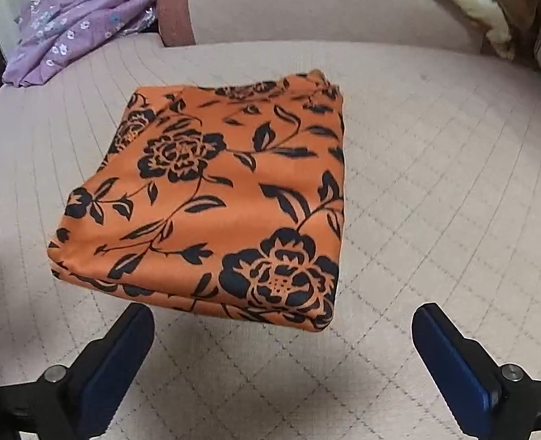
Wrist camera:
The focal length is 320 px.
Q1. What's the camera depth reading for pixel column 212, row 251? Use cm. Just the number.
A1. 21.6

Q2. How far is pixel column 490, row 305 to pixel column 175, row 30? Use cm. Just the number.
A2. 72.0

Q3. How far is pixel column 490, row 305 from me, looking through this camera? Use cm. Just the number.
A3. 21.0

